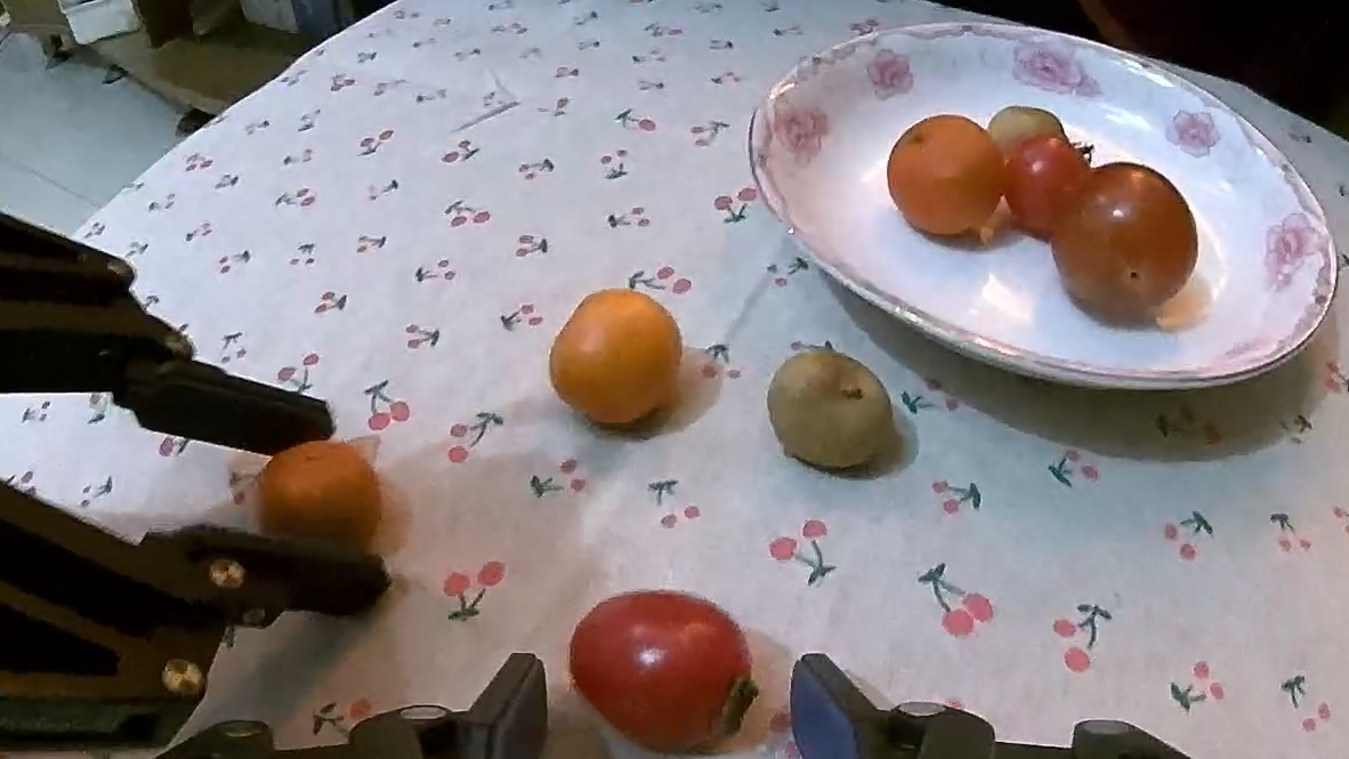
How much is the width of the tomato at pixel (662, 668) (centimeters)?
3.3
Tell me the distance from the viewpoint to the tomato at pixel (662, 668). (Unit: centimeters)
13.2
